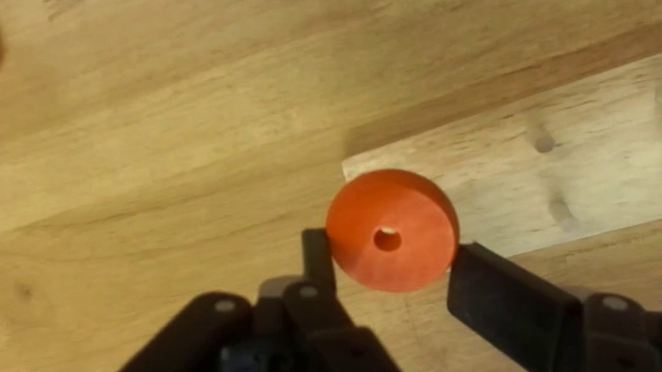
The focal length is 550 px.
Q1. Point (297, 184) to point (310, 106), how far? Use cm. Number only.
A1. 3.2

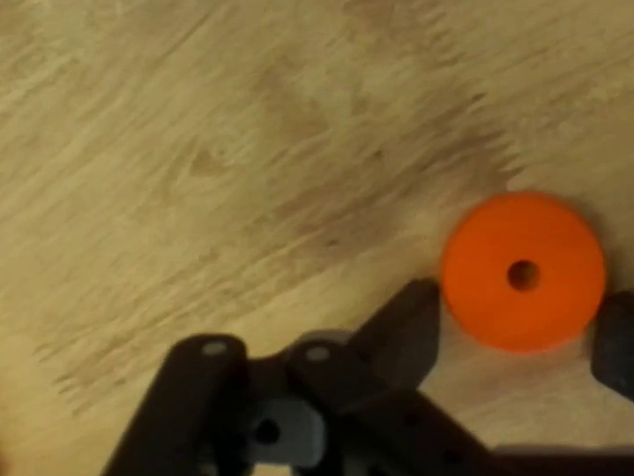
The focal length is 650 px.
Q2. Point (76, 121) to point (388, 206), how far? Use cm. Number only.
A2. 7.9

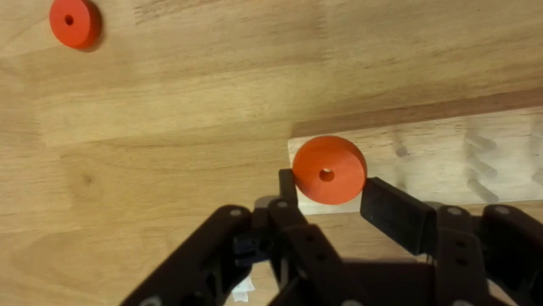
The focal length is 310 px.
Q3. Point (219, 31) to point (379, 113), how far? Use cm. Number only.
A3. 12.1

